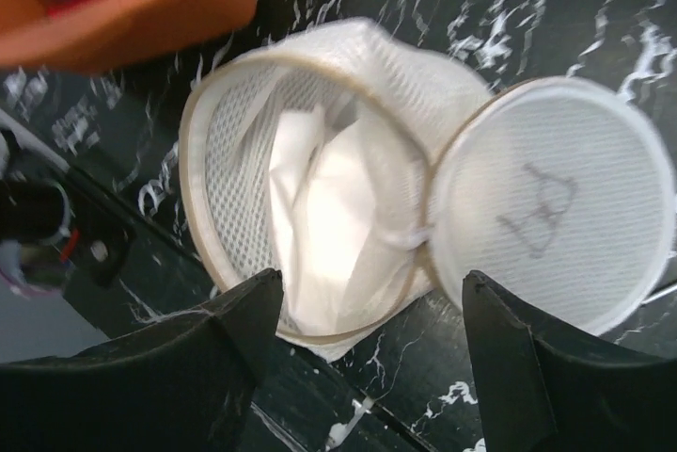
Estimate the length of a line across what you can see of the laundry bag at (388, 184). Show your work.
Physical size ~ 29.5 cm
Edge pixels: (184, 205), (667, 157)
Size in the image = sqrt((667 - 184)**2 + (205 - 157)**2) = 485 px
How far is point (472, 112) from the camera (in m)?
0.242
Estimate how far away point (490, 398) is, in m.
0.108
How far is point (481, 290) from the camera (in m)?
0.118
